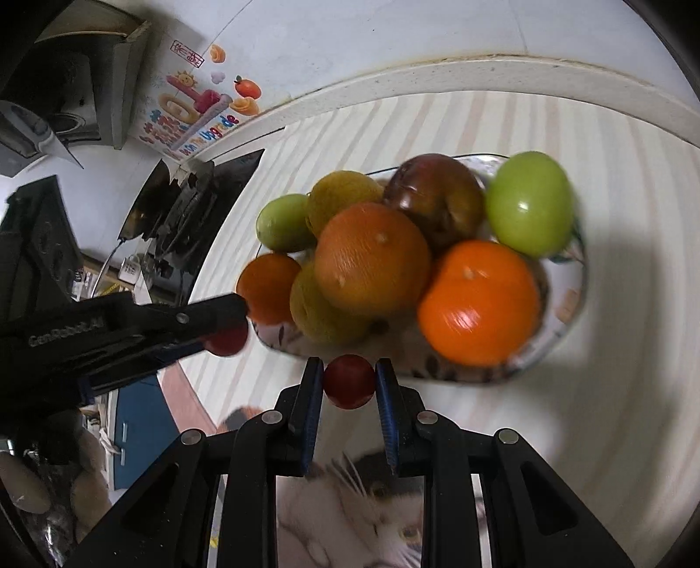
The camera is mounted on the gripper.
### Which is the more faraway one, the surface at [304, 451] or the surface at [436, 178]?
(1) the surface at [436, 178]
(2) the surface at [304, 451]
1

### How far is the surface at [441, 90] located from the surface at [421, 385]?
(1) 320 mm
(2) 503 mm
1

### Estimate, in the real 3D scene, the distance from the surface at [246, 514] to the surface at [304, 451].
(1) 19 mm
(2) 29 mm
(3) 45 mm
2

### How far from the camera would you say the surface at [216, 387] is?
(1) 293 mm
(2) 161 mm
1

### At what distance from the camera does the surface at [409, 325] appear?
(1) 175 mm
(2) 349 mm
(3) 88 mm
1

